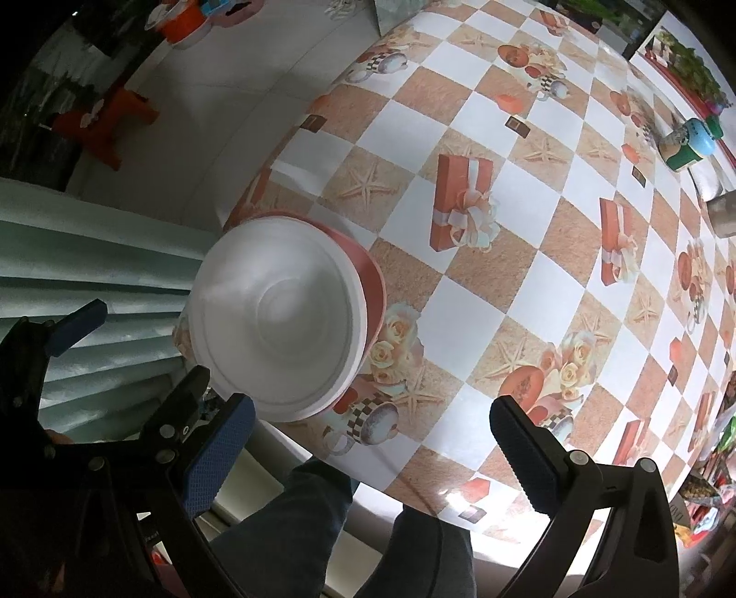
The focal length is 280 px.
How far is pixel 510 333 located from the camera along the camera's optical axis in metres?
0.235

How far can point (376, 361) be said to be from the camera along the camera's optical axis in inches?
9.79

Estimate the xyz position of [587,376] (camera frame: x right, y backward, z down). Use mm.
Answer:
(226, -225, 64)

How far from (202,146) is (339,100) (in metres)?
0.972

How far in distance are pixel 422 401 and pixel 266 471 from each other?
777 millimetres

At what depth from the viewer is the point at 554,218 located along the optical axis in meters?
0.223

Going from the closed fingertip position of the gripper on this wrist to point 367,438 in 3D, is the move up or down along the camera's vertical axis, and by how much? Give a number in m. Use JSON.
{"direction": "down", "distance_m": 0.080}

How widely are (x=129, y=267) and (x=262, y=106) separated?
0.749 m

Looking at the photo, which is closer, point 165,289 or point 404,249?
point 404,249

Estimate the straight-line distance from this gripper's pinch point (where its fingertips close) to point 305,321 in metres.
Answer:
0.106

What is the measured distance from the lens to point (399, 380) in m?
0.247

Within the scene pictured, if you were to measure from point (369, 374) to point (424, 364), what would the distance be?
0.163 feet

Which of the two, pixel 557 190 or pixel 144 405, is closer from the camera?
pixel 557 190

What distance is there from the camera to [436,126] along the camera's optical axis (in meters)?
0.226

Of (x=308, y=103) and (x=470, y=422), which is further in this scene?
(x=308, y=103)

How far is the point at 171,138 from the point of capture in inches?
34.02

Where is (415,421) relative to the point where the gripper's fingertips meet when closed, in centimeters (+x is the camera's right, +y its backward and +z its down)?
(4.2, -11.7, 6.2)

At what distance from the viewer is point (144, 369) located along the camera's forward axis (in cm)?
69.3

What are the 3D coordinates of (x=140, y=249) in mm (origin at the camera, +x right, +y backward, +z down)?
(-571, -535, -163)

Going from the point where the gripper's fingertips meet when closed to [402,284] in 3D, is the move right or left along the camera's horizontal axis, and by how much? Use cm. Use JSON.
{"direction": "right", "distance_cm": 2.8}

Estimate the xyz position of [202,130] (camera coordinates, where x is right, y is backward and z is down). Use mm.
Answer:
(-677, -840, -749)

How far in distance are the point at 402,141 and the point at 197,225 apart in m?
0.893

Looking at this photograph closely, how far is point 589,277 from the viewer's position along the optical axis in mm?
221

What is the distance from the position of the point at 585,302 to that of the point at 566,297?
0.081 feet

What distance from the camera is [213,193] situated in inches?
32.67
